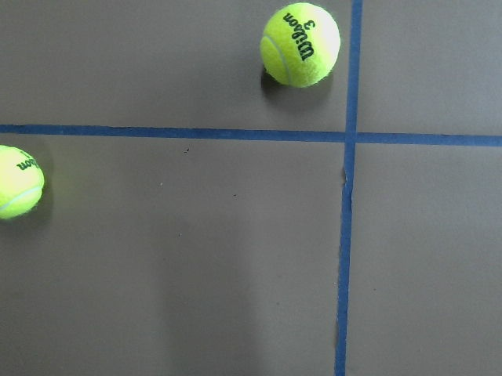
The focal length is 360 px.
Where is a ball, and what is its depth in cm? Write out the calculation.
Pixel: (300, 41)
Edges: (263, 35), (337, 54)
Size in pixels = sqrt((337 - 263)**2 + (54 - 35)**2) = 76 px
Actual size ~ 6.4 cm
Distance = focal length * actual size / size in pixels = 360 * 6.4 / 76 = 30.3 cm
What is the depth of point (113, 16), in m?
0.36
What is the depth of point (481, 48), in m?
0.34
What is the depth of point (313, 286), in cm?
35.5
